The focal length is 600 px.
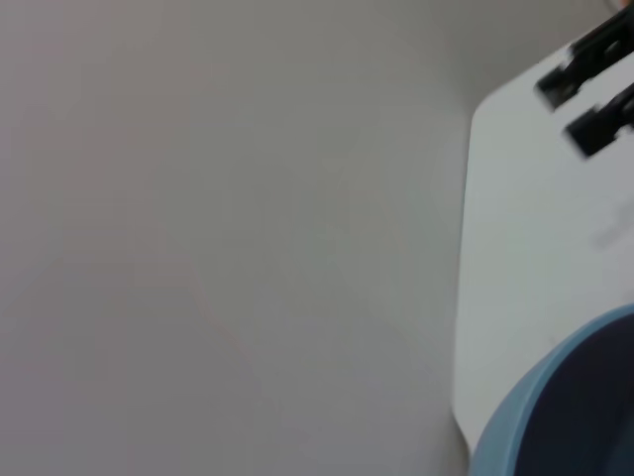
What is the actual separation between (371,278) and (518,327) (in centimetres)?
12.8

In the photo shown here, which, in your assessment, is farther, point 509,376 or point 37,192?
point 509,376

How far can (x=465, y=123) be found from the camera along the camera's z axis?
698 millimetres

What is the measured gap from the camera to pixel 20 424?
1.048 ft

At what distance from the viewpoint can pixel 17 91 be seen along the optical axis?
1.213 ft

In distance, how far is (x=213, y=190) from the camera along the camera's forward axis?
17.34 inches

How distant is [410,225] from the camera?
57.8 cm

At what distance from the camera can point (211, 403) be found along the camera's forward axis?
15.28 inches

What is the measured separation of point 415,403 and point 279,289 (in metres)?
0.15

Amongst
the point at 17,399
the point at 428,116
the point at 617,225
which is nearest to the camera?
the point at 17,399

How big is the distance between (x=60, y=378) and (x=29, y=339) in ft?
0.09

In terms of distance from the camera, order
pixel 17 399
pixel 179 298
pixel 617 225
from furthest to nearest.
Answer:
pixel 617 225
pixel 179 298
pixel 17 399

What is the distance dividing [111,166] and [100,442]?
17.1 cm

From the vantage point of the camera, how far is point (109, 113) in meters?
0.40

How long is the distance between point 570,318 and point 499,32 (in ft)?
1.58

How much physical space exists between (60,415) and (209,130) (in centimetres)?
22.4

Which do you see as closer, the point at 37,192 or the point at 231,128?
the point at 37,192

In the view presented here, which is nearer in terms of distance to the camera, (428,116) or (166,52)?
(166,52)

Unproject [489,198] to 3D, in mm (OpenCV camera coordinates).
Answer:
(184, -43, 622)

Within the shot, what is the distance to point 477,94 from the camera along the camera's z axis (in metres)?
0.74

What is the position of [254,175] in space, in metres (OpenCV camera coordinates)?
(-0.044, -0.051, 0.470)

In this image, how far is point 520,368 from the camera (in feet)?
1.59

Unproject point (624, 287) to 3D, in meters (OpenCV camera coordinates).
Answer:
(0.230, 0.034, 0.446)
